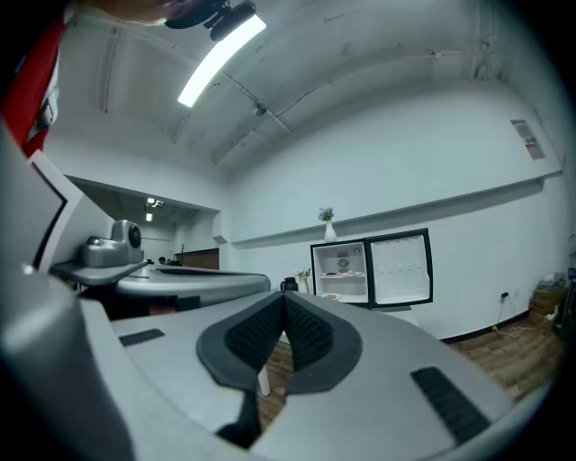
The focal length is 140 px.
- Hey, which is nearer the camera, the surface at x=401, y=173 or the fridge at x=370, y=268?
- Should be the fridge at x=370, y=268.
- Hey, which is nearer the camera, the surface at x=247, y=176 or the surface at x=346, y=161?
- Should be the surface at x=346, y=161.
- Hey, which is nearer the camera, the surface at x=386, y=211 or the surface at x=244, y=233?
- Should be the surface at x=386, y=211.
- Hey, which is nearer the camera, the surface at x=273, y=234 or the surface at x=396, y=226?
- Should be the surface at x=396, y=226.
